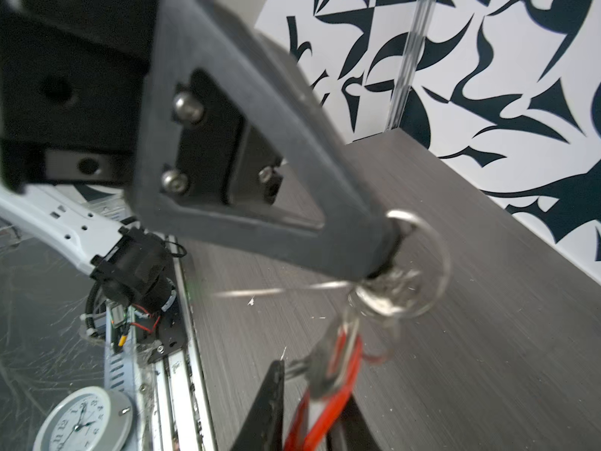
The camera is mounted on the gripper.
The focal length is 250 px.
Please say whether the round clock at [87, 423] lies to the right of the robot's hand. no
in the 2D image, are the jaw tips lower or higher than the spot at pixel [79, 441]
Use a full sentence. In the 2D image, the jaw tips appear higher than the spot at pixel [79, 441].
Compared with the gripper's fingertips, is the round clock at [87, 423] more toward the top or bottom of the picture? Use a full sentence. The round clock at [87, 423] is closer to the bottom edge than the gripper's fingertips.
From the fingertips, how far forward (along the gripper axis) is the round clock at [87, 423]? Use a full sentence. Projected onto the approach axis, the distance from the fingertips to the round clock at [87, 423] comes to 11.3 centimeters.
